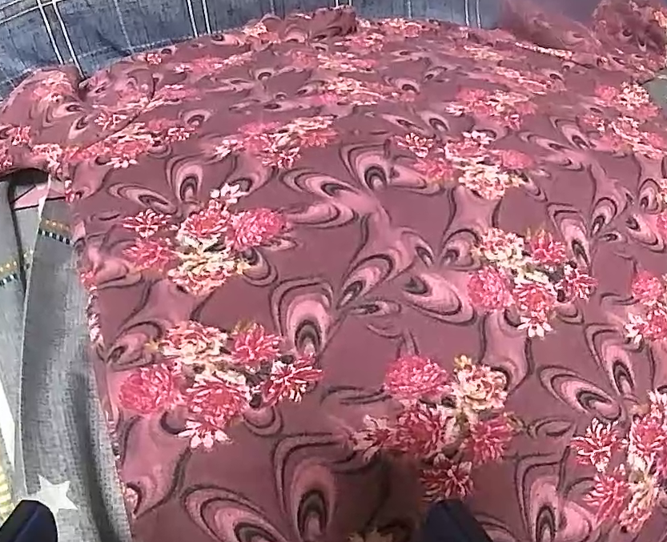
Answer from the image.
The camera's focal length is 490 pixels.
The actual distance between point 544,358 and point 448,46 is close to three hundred ten millimetres.
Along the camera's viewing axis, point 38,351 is one hundred sixty-five millimetres out.
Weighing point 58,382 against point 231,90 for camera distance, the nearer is point 58,382.
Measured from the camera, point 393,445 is one hundred fifty-four millimetres away.
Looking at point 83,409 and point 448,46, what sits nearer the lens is point 83,409.
